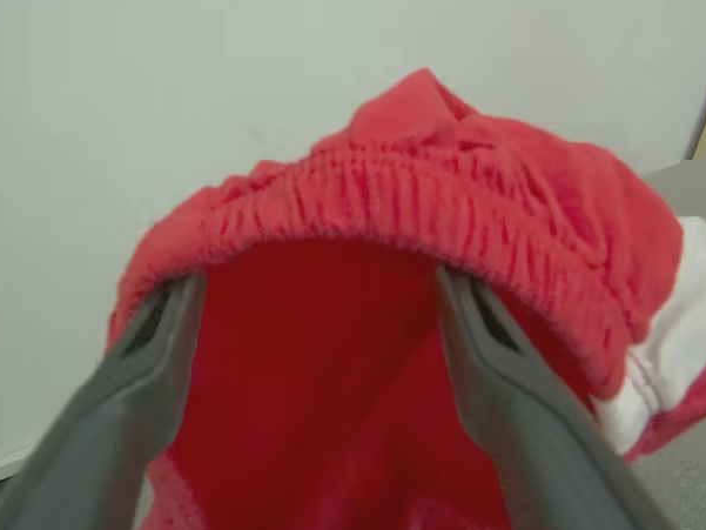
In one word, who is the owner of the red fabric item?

The photo cannot show who owns it, so I am unable to tell.

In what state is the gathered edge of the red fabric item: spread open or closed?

Spread open

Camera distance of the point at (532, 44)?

0.982 metres

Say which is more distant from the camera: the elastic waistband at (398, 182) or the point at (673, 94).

the point at (673, 94)

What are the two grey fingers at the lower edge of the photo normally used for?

They are normally used for gripping and holding objects.

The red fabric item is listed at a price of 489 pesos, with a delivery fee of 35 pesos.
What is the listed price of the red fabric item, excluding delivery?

The listed price of the red fabric item is 489 pesos.

